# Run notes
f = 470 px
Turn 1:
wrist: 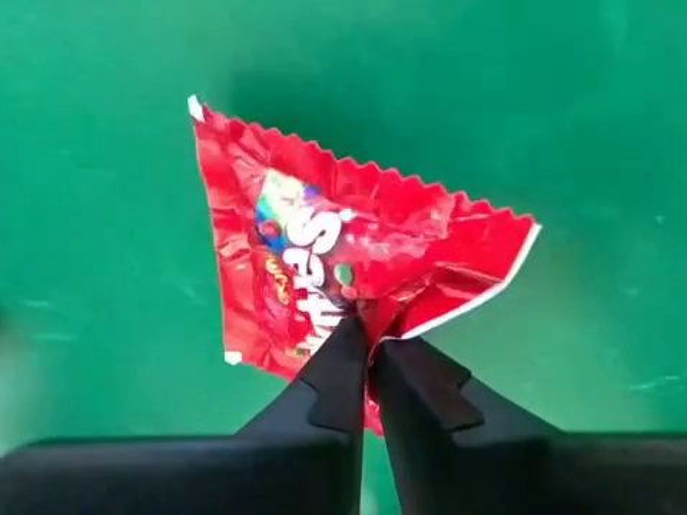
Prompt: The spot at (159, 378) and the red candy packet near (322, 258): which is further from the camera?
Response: The spot at (159, 378).

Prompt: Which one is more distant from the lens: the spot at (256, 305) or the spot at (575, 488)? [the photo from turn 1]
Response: The spot at (256, 305).

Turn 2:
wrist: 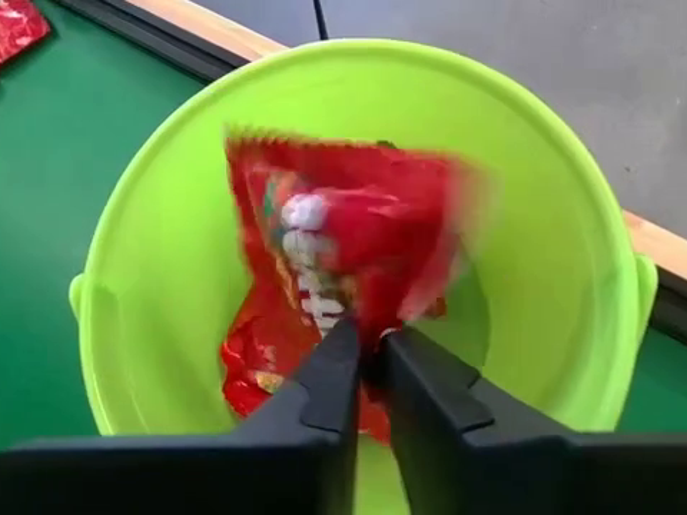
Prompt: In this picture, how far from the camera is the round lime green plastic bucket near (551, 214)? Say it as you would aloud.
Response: Fourteen centimetres.

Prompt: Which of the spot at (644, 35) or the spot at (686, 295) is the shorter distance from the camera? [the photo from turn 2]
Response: The spot at (686, 295).

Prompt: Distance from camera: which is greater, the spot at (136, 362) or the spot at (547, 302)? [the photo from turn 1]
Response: The spot at (136, 362).

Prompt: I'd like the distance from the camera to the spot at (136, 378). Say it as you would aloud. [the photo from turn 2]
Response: Fourteen centimetres.

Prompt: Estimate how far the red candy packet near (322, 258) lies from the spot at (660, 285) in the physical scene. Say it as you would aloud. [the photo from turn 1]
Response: Seven centimetres.

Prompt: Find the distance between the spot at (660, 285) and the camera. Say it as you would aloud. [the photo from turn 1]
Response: Ten centimetres.

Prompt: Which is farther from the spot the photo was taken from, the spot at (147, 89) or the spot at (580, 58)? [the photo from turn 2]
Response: The spot at (580, 58).

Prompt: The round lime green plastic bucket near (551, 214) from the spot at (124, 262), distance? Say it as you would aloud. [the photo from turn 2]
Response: Thirteen centimetres.

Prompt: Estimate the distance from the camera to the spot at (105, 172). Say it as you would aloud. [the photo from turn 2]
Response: Twenty-eight centimetres.

